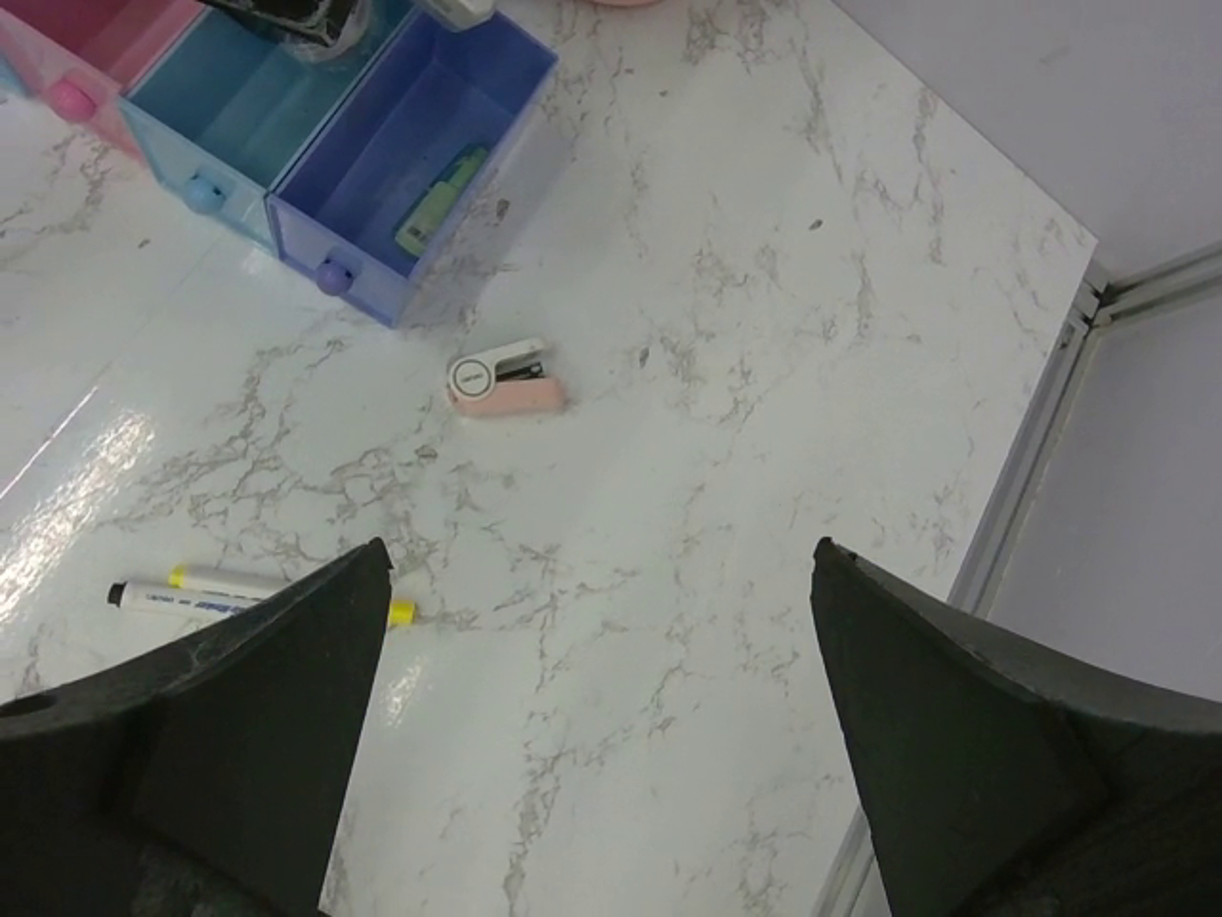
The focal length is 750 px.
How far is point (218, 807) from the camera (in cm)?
8.5
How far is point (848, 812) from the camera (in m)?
0.480
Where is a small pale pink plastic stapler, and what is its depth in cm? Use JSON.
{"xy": [503, 381], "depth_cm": 42.8}
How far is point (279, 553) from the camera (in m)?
0.399
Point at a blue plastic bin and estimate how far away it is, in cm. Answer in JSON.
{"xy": [443, 90], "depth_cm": 46.3}
